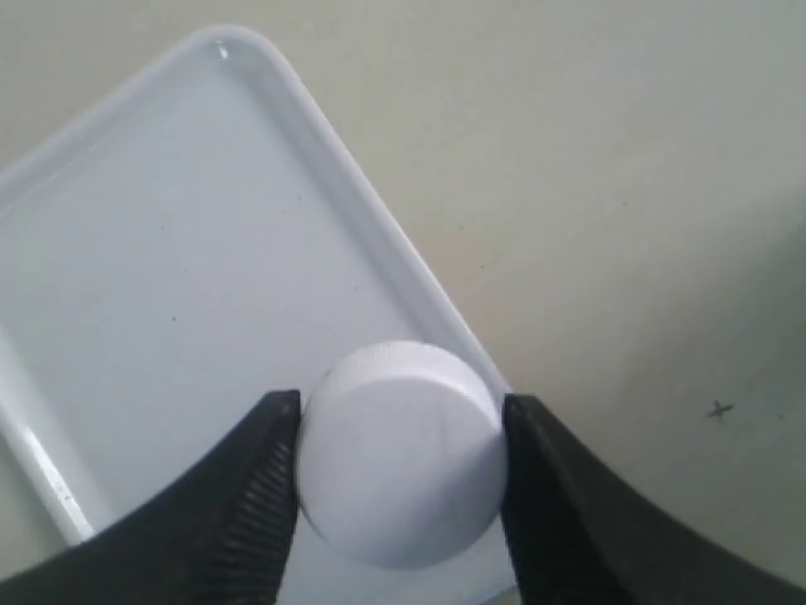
Input: Toward the white tray at x=199, y=246: must the white bottle cap at x=398, y=425 shift left or right in the frame?
Output: left
Input: Would a 8.5 cm gap between the fingers be wide enough for the white bottle cap at x=398, y=425? Return a boolean.
Output: true
Input: Seen from the camera, does the white bottle cap at x=398, y=425 appear farther or closer than the white tray at x=199, y=246?
Output: closer
Input: To bring the white bottle cap at x=398, y=425 over to the white tray at x=199, y=246, does the robot need to move it down or up in the image?
Output: up
